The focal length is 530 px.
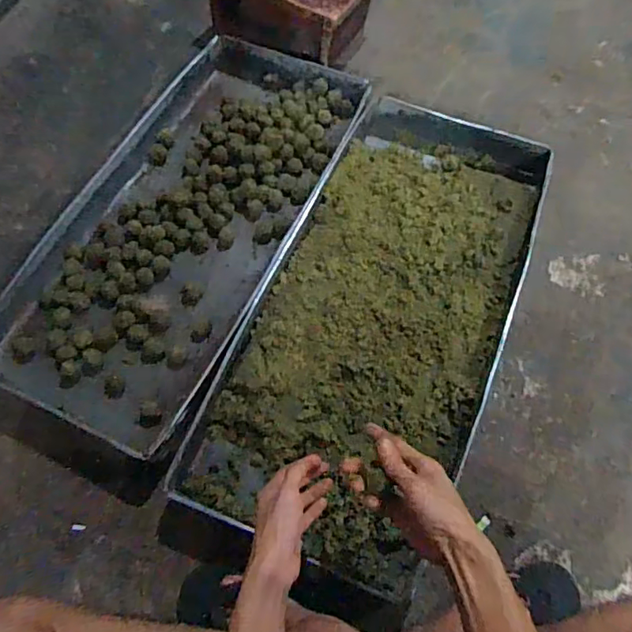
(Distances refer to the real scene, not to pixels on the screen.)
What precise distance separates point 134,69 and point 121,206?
15.70 inches

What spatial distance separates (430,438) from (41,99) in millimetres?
1010

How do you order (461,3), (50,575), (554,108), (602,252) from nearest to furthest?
(50,575)
(602,252)
(554,108)
(461,3)

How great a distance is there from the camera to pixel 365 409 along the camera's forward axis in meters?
0.782

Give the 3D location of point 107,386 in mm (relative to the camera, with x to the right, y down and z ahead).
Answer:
(-324, 110, 830)

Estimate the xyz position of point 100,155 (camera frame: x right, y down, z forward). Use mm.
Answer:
(-422, -315, 1044)

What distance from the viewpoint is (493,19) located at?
1.225 m

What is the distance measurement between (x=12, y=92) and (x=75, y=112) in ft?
0.455

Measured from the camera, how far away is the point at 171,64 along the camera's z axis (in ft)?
3.888

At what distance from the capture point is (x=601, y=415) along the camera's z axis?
0.821 metres

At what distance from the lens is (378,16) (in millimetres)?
1223

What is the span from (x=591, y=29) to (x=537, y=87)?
33.1 cm

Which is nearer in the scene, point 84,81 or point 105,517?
point 105,517

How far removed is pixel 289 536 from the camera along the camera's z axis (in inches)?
21.09

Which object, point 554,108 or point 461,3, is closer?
point 554,108

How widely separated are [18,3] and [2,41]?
0.384ft

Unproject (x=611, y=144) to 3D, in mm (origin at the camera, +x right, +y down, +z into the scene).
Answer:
(592, -342, 1066)

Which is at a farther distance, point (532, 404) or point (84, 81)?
point (84, 81)

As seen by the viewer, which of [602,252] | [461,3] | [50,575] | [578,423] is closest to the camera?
[50,575]

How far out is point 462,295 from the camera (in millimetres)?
865

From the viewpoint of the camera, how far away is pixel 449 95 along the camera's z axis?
43.35 inches

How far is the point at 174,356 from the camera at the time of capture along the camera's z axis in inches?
33.46

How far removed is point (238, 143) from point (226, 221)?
0.520 ft
